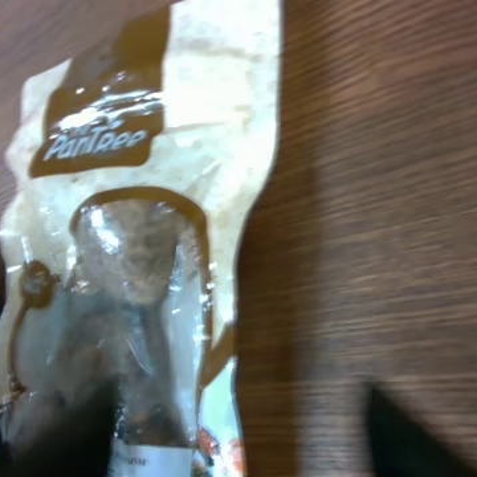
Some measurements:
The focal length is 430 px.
Q: how far are the fingertips from the bag at x=141, y=153? Answer in metres. 0.097
